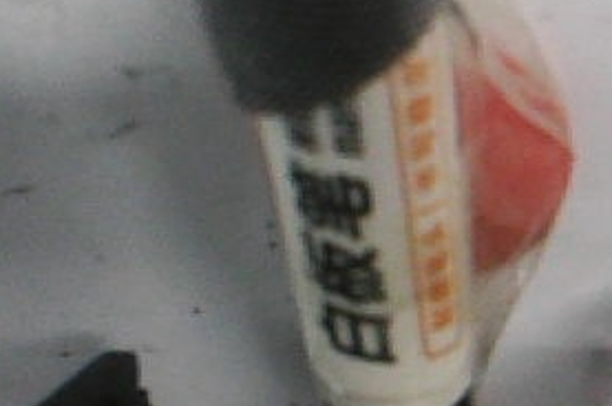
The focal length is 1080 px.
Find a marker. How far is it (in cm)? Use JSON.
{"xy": [367, 166], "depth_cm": 8.0}
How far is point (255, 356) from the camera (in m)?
0.14
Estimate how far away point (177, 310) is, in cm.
12.9
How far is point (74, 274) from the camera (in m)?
0.13
